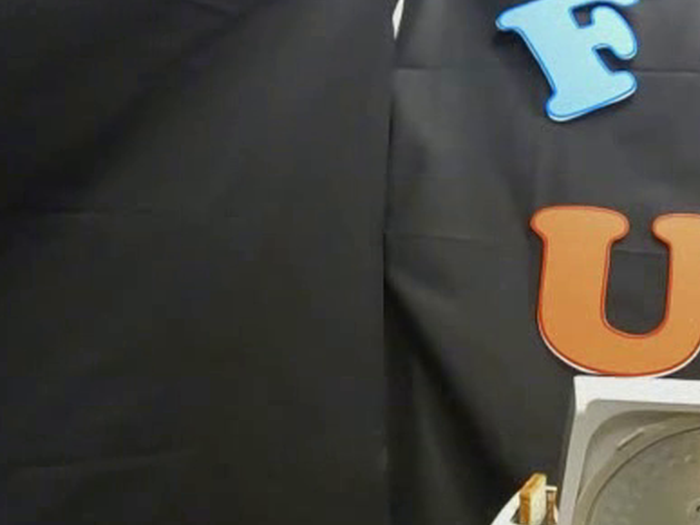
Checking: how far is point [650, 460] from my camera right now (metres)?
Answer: 0.328 m
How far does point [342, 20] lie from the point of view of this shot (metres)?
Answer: 0.940 m
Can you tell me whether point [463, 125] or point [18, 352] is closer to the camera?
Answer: Point [18, 352]
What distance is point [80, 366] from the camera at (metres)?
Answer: 0.641 m
